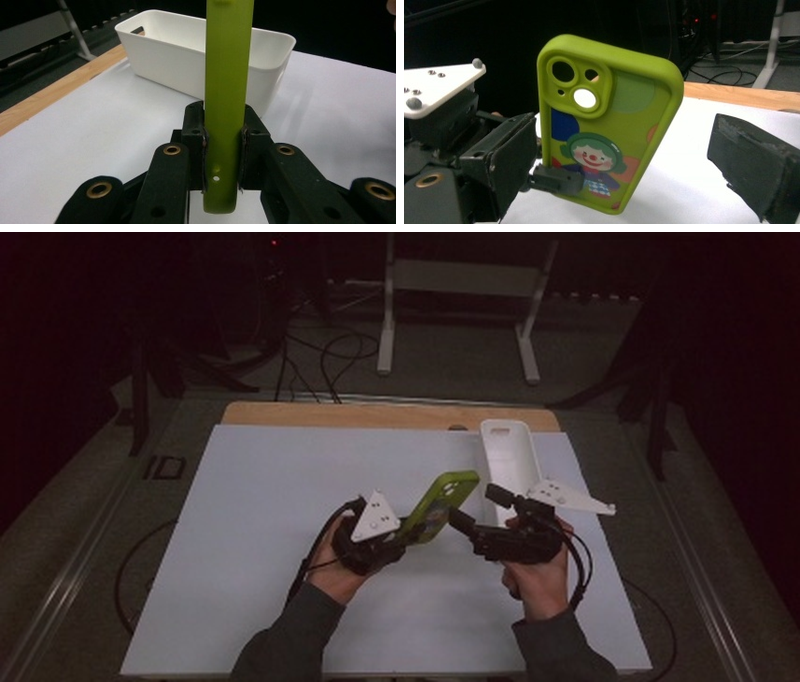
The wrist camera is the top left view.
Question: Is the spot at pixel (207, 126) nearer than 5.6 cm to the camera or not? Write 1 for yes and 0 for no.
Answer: 0

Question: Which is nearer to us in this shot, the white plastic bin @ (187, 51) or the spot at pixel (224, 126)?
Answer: the spot at pixel (224, 126)

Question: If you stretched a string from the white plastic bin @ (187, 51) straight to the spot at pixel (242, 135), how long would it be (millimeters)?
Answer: approximately 217 mm

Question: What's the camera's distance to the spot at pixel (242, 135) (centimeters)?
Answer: approximately 8.3 cm

